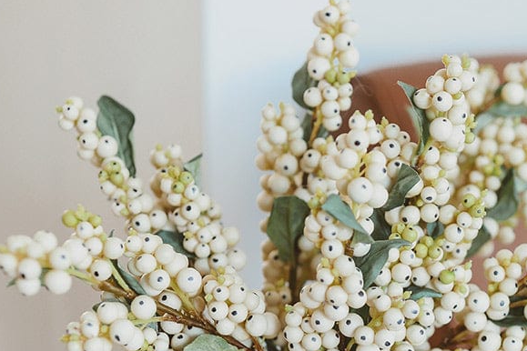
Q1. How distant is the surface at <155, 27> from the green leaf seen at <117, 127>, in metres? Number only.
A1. 0.382

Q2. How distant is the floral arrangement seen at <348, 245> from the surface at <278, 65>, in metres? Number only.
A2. 0.455

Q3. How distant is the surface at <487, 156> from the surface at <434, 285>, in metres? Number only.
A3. 0.165

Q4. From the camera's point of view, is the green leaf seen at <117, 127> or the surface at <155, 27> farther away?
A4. surface at <155, 27>

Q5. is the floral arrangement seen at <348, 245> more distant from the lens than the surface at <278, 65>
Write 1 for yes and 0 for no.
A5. 0

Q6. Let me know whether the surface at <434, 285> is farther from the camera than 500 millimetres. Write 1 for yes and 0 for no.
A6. 1

